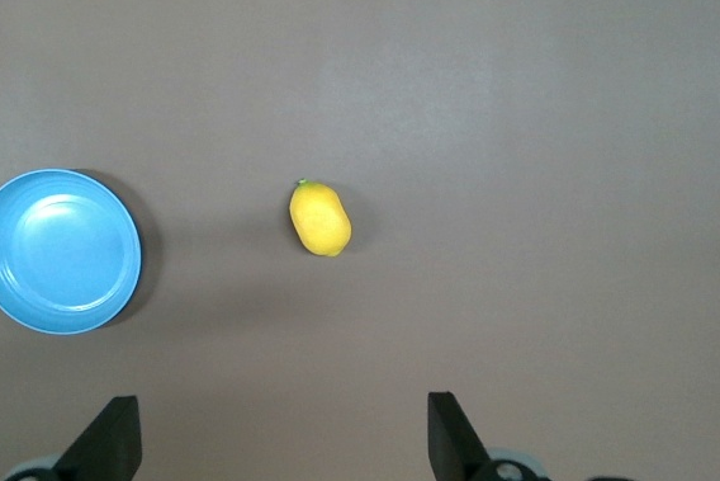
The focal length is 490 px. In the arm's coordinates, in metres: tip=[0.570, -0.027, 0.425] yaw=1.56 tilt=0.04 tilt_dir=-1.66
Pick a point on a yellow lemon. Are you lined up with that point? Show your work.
Yellow lemon: pixel (320, 217)
Where the gripper would land: (316, 237)
Error right in the image ≈ 0.004 m
Error up in the image ≈ 0.022 m
Image right, in the arm's axes = (cos(yaw), sin(yaw)) = (cos(1.56), sin(1.56)) = (0.011, 1.000)
Image up, in the arm's axes = (-sin(yaw), cos(yaw)) = (-1.000, 0.011)
Move = error right × image right + error up × image up = 0.004 × (0.011, 1.000) + 0.022 × (-1.000, 0.011) = (-0.022, 0.004) m
Target = tip + move = (0.570, -0.027) + (-0.022, 0.004) = (0.548, -0.023) m
Distance to move = √((-0.022)² + 0.004²) = 0.022 m
Lined up (within 0.02 m)? 0.022 ≥ 0.02, so no
